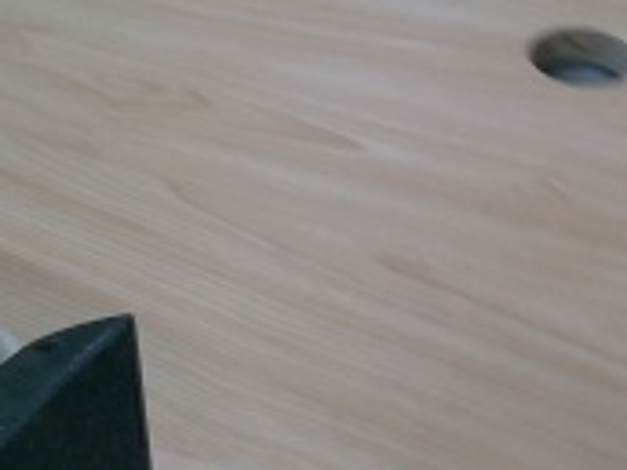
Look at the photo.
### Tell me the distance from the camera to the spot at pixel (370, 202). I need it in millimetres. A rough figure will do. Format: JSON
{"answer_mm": 297}

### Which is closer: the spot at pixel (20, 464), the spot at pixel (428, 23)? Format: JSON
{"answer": "spot at pixel (20, 464)"}

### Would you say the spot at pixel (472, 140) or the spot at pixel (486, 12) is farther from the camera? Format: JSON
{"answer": "spot at pixel (486, 12)"}

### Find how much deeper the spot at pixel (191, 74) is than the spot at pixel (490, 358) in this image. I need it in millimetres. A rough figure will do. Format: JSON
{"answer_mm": 129}

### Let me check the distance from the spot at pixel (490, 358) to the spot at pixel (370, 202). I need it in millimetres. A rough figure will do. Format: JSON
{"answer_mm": 83}

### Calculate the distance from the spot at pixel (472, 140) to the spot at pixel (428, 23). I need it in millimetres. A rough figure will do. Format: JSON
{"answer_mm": 95}

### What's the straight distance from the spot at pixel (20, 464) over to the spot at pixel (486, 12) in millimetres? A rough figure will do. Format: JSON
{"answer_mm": 364}

